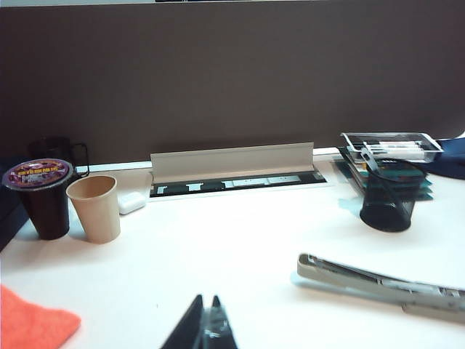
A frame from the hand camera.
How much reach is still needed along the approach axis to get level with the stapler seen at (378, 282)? 23.5 centimetres.
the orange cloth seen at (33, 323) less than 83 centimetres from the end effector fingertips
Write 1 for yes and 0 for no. 1
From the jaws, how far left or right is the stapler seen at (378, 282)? 18.1 centimetres right.
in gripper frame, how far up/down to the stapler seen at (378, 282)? 23.8 centimetres down.
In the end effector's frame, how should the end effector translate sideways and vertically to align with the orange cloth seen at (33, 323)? 23.1 centimetres left; 25.6 centimetres down.
